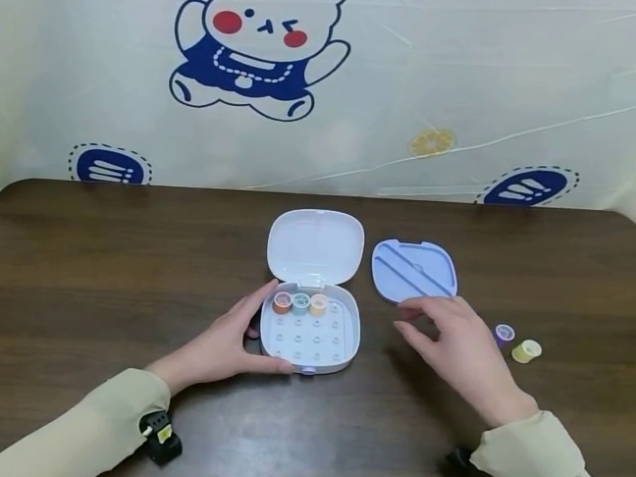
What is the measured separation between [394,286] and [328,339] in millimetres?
128

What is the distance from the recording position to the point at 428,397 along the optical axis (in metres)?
0.561

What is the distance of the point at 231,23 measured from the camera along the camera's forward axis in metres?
0.467

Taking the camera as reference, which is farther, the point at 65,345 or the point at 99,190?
the point at 99,190

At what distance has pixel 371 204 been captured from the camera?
778mm

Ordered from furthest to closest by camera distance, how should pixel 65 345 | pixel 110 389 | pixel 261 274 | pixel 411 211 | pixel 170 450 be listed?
pixel 411 211 > pixel 261 274 > pixel 65 345 > pixel 170 450 > pixel 110 389

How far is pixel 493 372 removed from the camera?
44.8 cm

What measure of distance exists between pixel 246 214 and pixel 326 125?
20.9cm

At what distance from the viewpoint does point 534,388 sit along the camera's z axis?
58.6 cm

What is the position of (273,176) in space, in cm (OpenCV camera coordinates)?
(-6.9, -10.5, 70.0)

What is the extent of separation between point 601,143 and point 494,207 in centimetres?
20.0

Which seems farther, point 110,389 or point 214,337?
point 214,337

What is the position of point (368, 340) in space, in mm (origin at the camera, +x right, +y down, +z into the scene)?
(65, 147, 609)

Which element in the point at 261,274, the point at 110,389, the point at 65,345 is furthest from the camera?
the point at 261,274

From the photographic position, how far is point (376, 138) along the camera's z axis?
62.6 centimetres

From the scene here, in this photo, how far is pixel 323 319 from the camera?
1.961 feet

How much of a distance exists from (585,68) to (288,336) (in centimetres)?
48.0

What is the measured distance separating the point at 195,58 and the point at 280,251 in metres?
0.266

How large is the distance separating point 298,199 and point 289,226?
221mm

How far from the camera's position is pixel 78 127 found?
2.028ft

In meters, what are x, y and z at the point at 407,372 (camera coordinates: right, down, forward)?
(0.110, 0.185, 0.584)

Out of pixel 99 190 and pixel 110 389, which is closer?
pixel 110 389

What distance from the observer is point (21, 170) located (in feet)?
2.269
